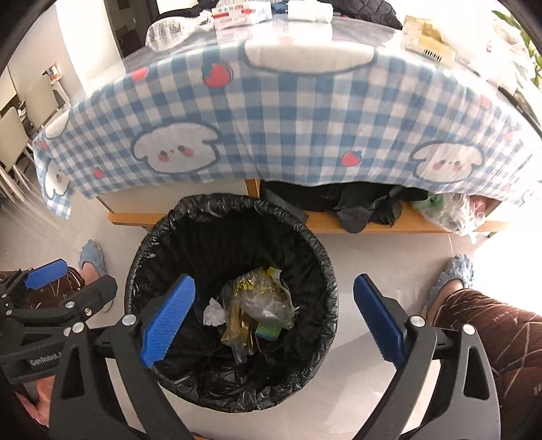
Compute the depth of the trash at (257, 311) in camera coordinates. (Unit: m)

Roughly 0.341 m from the viewpoint.

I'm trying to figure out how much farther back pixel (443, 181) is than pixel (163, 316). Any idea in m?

Roughly 0.141 m.

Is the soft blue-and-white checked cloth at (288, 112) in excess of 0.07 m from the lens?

yes

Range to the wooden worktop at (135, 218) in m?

The depth is 0.402 m.

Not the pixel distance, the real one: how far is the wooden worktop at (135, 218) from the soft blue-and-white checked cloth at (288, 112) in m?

That's roughly 0.419 m.

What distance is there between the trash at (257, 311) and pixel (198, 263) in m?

That's roughly 0.136 m.

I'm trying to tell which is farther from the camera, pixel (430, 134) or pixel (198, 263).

Pixel (198, 263) is further away.

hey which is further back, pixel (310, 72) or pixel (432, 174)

I think pixel (432, 174).

